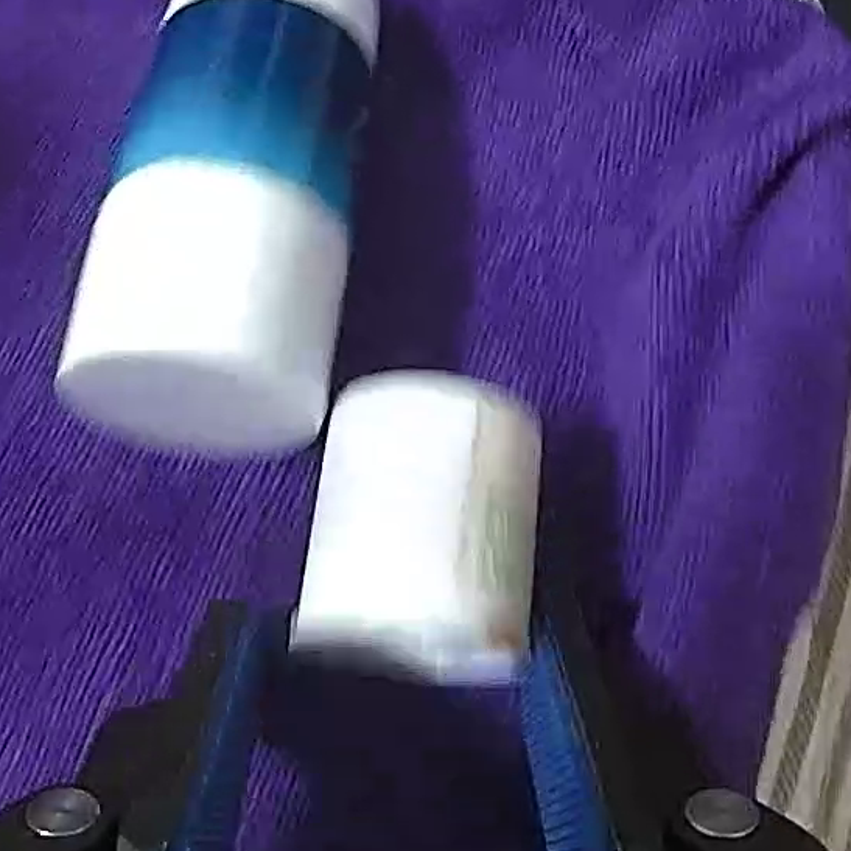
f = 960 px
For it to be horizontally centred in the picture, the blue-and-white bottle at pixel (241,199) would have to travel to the right.
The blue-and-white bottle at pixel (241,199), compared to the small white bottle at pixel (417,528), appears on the left side in the image.
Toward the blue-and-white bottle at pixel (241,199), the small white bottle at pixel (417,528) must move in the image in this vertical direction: up.
